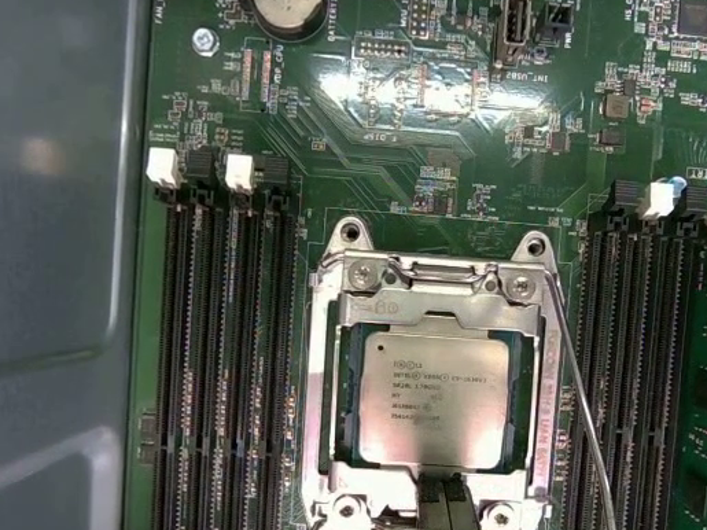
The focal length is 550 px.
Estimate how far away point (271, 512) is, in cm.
16.6
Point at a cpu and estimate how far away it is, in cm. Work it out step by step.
Location: (431, 390)
Opposite edges: (358, 396), (508, 404)
Apparent span = √((508 − 358)² + (404 − 396)²) = 150 px
True span ≈ 4.4 cm
Depth = focal length × true span ÷ apparent span = 550 × 4.4 ÷ 150 = 16.1 cm
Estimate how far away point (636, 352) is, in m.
0.167
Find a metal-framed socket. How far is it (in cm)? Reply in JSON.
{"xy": [338, 390], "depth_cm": 16.4}
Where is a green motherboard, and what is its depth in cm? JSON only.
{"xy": [431, 155], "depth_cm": 16.5}
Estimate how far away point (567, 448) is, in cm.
16.9
